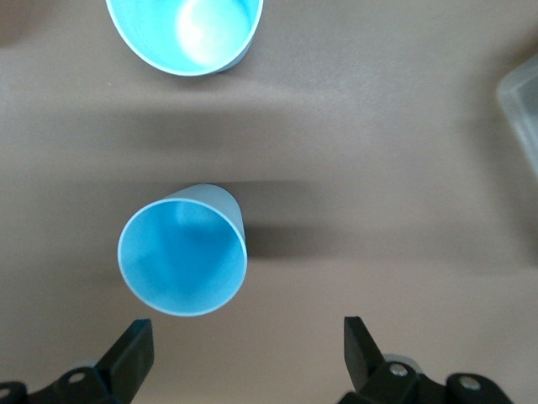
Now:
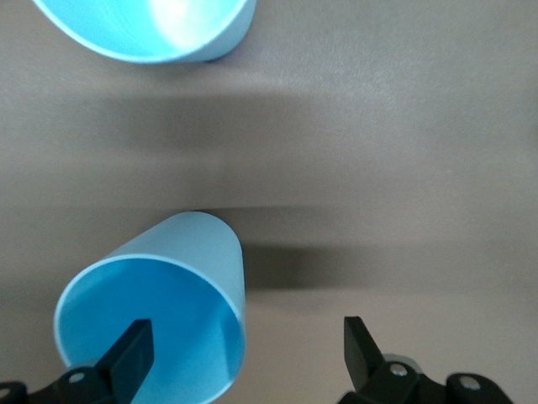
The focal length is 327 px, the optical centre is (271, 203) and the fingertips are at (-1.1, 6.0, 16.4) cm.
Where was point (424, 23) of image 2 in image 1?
[373, 47]
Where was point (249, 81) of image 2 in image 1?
[247, 87]
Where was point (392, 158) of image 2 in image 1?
[353, 145]
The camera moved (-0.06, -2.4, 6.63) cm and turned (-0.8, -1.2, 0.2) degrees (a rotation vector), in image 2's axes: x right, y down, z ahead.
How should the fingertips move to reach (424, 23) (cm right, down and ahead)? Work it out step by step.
Match in image 1: (373, 47)
Lens distortion: small
With the camera's turn undone = (373, 47) rotated by (0.8, 1.2, -0.2) degrees = (381, 40)
Shift in x = 381 - 424 = -43 px
Pixels from centre = 381 - 271 = 110 px
Depth = (focal length * move right - pixels from centre * move ahead) / shift = (327 * (-0.06) - 110 * 6.63) / (-43) = (-19.62 - 729.3) / (-43) = -748.92 / (-43) = 17.4 cm
Right of the camera: about 8.3 cm
Down from the camera: about -9.7 cm
From the fingertips = (right, down, depth) - fingertips = (8.3, -9.7, 17.4) - (-1.1, 6.0, 16.4) = (9.4, -15.7, 1.0) cm
Between the fingers? no
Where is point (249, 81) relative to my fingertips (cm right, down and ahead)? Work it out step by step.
Match in image 1: (247, 87)
Lens distortion: small
With the camera's turn undone = (247, 87) rotated by (0.8, 1.2, -0.2) degrees = (253, 82)
Shift in x = 253 - 249 = 4 px, too small to triangulate
Depth by eye: about 18.2 cm
Right of the camera = (x - centre x) * depth / focal length = (249 - 271) * 18.2 / 327 = -1.2 cm
Down from the camera = (y - centre y) * depth / focal length = (81 - 203) * 18.2 / 327 = -6.8 cm
From the fingertips = (right, down, depth) - fingertips = (-1.2, -6.8, 18.2) - (-1.1, 6.0, 16.4) = (-0.1, -12.8, 1.8) cm
Between the fingers? no
